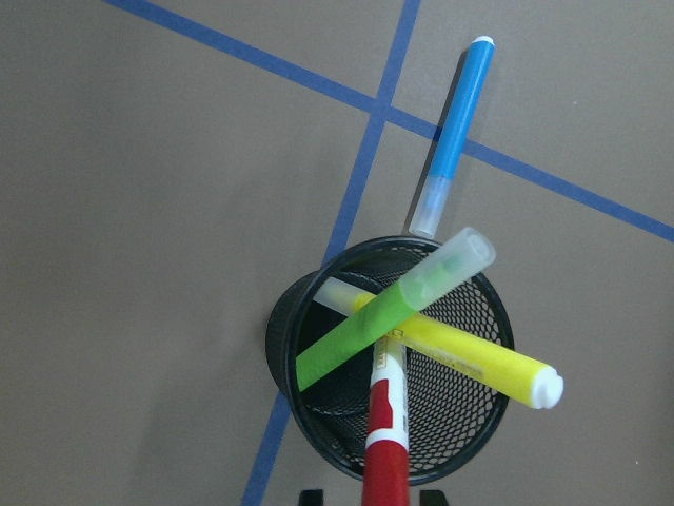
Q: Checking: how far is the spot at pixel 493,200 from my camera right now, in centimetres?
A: Close to 30.6 cm.
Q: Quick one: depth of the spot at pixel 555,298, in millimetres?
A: Roughly 309 mm.
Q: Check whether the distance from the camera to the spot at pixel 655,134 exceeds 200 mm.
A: Yep.
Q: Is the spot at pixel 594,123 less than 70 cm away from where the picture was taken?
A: Yep.
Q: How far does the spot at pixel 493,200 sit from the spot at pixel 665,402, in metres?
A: ~0.177 m
